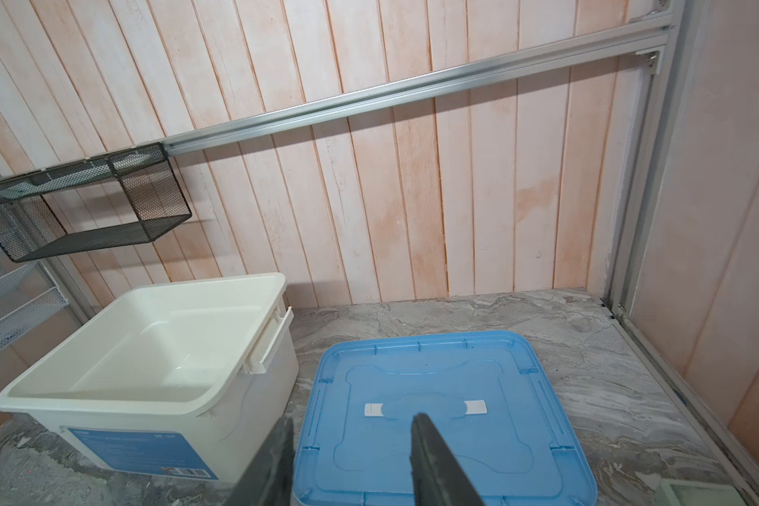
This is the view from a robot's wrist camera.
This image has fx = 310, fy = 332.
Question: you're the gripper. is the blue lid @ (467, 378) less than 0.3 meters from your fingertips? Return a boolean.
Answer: false

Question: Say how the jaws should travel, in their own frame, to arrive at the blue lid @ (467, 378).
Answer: right by 0.175 meters, down by 0.273 meters, forward by 0.268 meters

